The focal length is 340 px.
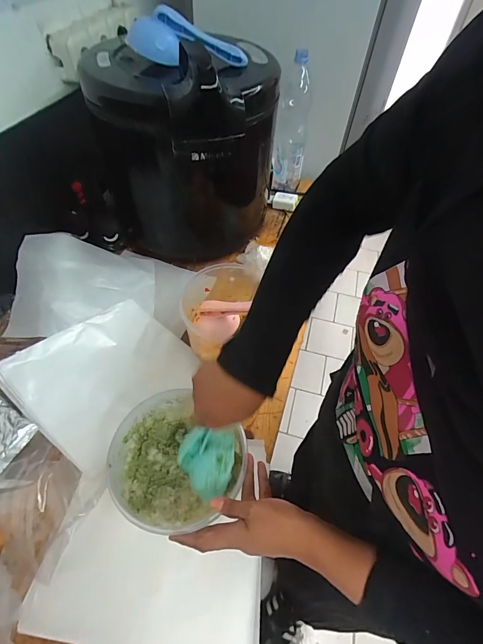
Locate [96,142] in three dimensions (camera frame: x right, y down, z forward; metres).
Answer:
(-0.319, -0.395, 0.752)

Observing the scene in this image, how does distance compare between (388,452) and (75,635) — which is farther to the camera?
(75,635)

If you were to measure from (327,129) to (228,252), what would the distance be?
1.515 feet

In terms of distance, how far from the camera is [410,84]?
1.78 meters

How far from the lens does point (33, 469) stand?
50.0 centimetres

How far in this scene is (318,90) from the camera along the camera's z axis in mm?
847

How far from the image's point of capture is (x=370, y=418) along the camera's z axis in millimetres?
257

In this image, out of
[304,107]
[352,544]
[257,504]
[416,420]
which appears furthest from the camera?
[304,107]

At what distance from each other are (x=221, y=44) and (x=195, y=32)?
0.05m

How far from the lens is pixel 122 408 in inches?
22.39

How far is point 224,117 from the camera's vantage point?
0.56m

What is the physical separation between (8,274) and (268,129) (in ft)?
1.89

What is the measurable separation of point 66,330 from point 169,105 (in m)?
0.41

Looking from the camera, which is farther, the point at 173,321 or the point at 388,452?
the point at 173,321

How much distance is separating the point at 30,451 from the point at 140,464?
17.2 cm

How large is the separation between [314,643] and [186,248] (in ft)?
3.60

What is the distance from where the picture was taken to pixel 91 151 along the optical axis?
75.3 cm

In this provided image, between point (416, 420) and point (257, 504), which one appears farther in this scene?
point (257, 504)

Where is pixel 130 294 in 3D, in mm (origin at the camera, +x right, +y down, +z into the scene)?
(-235, -58, 726)

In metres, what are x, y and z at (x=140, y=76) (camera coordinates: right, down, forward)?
(-0.169, -0.413, 0.575)

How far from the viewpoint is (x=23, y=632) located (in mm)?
403

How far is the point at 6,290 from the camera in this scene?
0.66 meters

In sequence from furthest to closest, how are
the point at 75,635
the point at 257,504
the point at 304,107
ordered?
the point at 304,107, the point at 75,635, the point at 257,504
